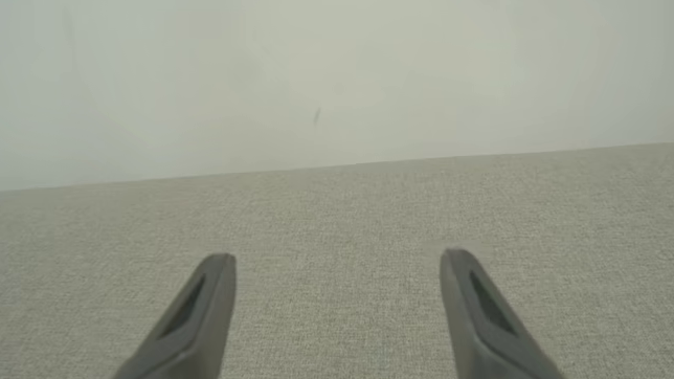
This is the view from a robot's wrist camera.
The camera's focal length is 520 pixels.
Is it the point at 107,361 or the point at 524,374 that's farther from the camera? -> The point at 107,361.
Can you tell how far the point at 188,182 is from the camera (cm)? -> About 47.3 centimeters.
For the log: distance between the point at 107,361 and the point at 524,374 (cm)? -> About 23.3 centimeters.
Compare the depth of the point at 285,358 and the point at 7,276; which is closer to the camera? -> The point at 285,358.
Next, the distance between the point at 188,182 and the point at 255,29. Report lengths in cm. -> About 21.1 centimeters.
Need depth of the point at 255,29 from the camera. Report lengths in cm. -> About 59.1 centimeters.
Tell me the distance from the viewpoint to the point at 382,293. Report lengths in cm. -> About 26.8 centimeters.
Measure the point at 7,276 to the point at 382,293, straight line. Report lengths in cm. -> About 24.9 centimeters.
